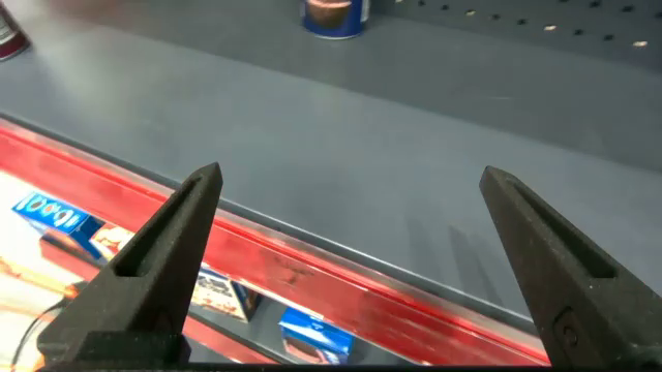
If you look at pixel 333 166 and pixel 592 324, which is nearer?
pixel 592 324

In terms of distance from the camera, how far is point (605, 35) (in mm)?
294

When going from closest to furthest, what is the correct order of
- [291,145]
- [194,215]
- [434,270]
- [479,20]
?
[194,215] → [434,270] → [291,145] → [479,20]

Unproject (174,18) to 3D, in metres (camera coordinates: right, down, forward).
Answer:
(-0.144, -0.154, 0.309)

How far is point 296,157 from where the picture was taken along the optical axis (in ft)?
0.678

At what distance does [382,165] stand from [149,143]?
0.147 meters

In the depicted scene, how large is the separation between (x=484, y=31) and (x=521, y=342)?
10.43 inches

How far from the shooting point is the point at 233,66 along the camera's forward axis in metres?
0.264

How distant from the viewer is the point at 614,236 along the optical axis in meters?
0.173

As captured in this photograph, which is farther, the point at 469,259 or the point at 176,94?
the point at 176,94

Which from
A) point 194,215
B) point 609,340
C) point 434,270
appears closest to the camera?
point 609,340

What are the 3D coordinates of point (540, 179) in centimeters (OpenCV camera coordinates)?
(12.3, -0.3, 19.5)

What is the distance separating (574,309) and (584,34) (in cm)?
32.4

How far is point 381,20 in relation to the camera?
1.013 ft

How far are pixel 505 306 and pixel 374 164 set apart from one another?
99 mm

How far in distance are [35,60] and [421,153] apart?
0.308 metres

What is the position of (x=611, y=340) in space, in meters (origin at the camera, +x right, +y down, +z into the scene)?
(0.055, 0.031, 0.066)

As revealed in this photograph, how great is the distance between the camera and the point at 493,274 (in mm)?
161

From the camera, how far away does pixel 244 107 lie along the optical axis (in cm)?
23.4

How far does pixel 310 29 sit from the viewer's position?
0.302 m

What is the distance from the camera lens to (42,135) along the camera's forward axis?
215 mm

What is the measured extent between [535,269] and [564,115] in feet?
0.607

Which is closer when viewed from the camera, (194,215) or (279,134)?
(194,215)
